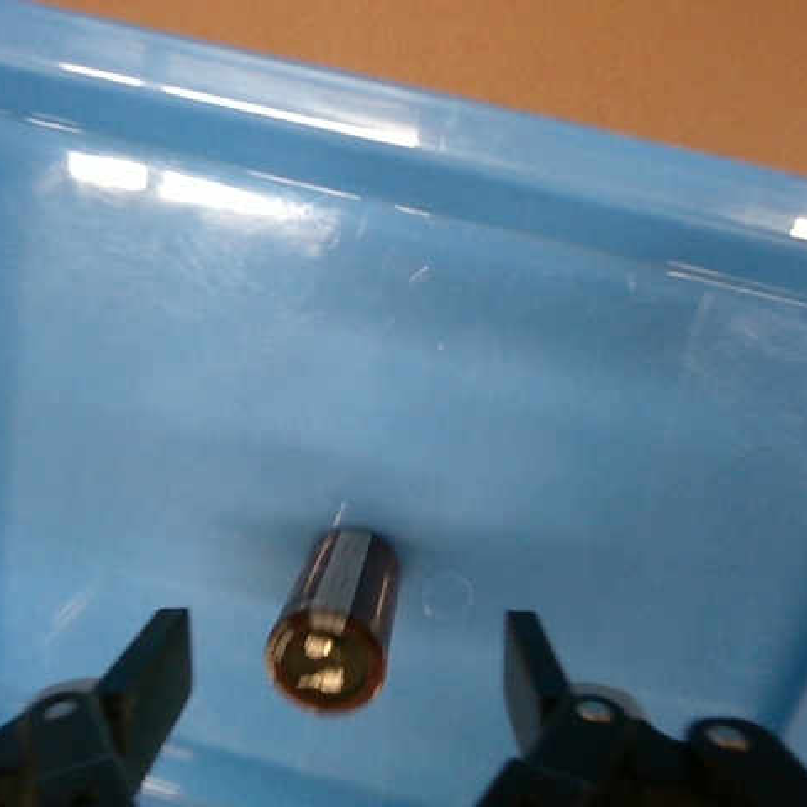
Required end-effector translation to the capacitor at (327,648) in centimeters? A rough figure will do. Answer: left: 0; up: 1; back: 1
